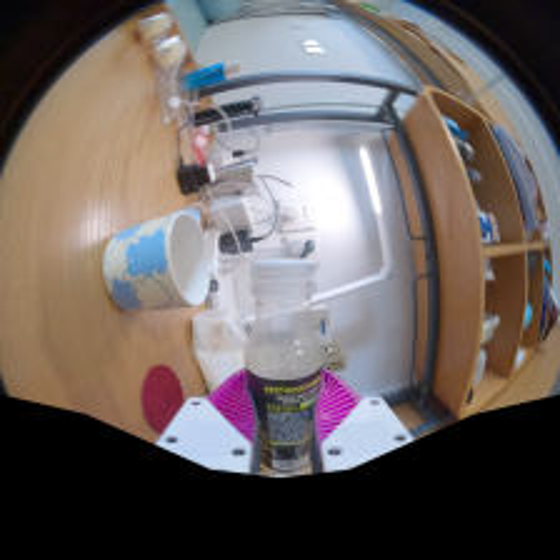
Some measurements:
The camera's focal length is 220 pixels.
Tell me the distance from the viewpoint to the spot at x=238, y=231. A rough figure will do. Reply in plain English.

The spot at x=238, y=231 appears at a camera distance of 45 centimeters.

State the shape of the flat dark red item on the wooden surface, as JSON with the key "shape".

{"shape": "round"}

Of the white cup at x=156, y=258 and the spot at x=176, y=126, which has the smaller depth? Reply in plain English.

In this photo, of the white cup at x=156, y=258 and the spot at x=176, y=126, the one closer to the camera is the white cup at x=156, y=258.

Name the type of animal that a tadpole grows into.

A tadpole grows into an amphibian such as a frog or toad.

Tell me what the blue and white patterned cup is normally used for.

It is normally used for holding drinks.

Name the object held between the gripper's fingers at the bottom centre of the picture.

It is a clear bottle with a dark label.

Length of the straight line joining the spot at x=176, y=126 and the white cup at x=156, y=258? A rough figure will do. Reply in plain English.

The white cup at x=156, y=258 lies at a distance from the spot at x=176, y=126 of about 32 centimeters.

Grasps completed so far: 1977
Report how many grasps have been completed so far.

So far, 1977 grasps have been completed.

